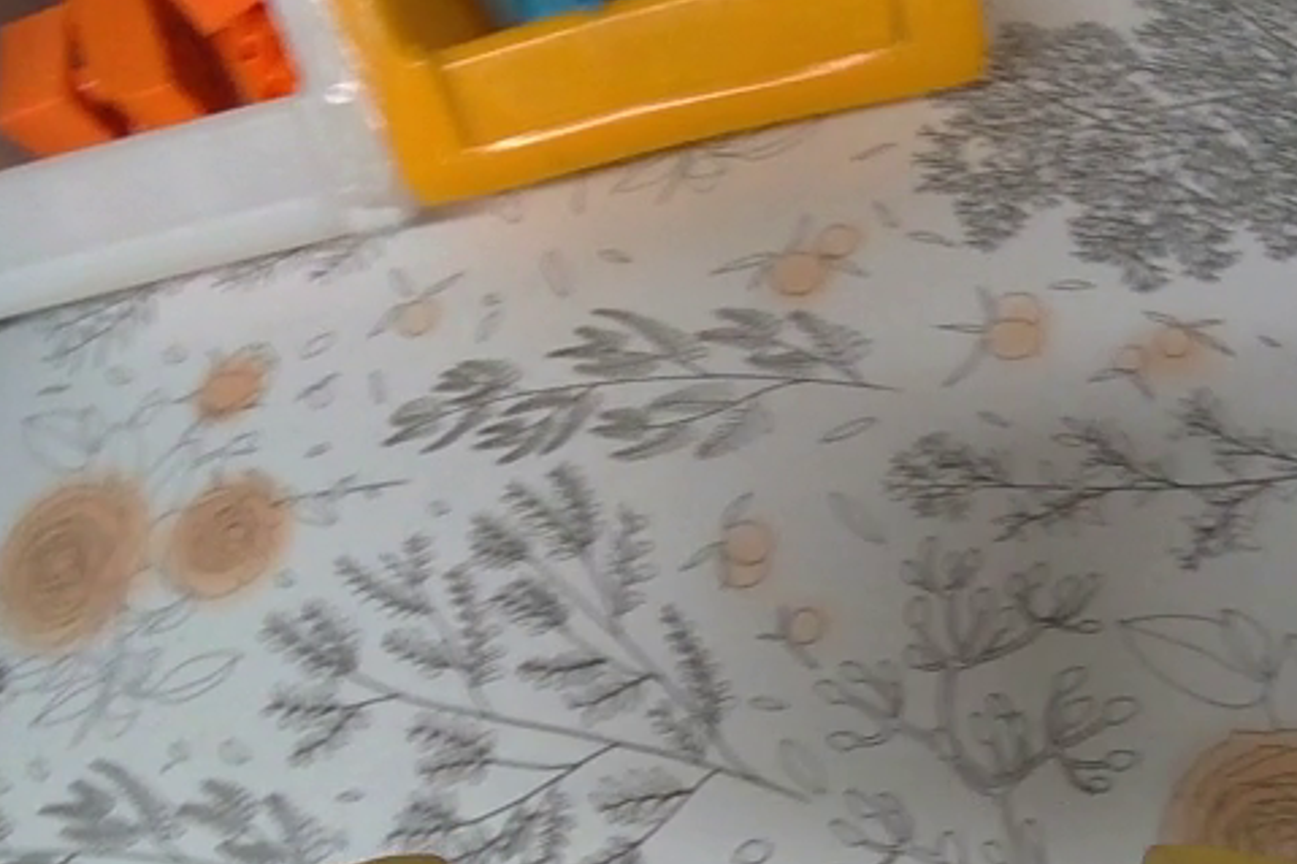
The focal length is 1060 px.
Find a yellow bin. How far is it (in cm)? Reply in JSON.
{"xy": [851, 12], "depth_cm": 19.8}
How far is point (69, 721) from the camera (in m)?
0.23
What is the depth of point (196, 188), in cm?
21.9
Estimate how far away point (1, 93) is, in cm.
24.9
